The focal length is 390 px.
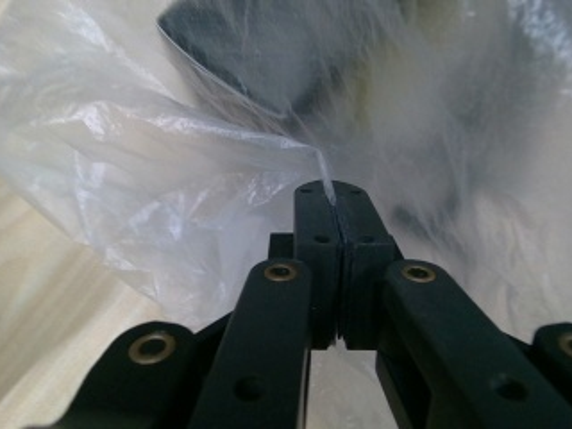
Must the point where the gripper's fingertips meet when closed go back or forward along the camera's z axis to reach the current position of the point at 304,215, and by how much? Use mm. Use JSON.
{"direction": "back", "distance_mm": 21}

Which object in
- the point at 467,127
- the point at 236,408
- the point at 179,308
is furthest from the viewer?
the point at 467,127

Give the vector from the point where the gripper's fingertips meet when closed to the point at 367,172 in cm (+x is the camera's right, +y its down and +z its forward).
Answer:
(1.8, -2.4, 3.9)

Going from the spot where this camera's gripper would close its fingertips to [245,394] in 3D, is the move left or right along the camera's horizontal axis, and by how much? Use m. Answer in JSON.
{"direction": "left", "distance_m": 0.019}

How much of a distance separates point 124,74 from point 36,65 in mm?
39

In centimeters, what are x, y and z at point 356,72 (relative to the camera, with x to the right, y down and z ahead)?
(3.0, -6.0, 16.2)

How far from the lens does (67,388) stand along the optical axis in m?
0.142

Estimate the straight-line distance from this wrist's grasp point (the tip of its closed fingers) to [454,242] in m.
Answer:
0.061

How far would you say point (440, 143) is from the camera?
15.6 cm

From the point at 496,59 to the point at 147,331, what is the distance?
17.6 centimetres

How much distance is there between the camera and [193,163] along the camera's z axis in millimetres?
147

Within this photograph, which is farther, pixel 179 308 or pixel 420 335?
pixel 179 308

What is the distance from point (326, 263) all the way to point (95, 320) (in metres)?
0.108

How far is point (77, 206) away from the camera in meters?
0.153

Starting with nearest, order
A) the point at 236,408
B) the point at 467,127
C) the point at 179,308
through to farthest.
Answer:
1. the point at 236,408
2. the point at 179,308
3. the point at 467,127

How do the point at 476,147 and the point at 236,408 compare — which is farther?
the point at 476,147

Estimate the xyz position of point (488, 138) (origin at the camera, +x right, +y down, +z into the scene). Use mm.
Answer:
(84, -32, 157)

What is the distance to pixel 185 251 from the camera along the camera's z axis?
0.144 m

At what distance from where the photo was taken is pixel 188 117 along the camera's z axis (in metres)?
0.158

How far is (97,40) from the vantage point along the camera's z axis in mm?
175

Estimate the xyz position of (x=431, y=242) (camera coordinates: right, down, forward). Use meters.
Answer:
(0.055, 0.010, 0.145)

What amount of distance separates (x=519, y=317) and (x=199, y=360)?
126mm

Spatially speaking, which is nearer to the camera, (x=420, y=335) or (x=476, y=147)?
(x=420, y=335)

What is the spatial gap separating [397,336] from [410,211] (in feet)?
0.276

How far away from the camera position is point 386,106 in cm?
16.0

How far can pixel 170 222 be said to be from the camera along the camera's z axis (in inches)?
5.84
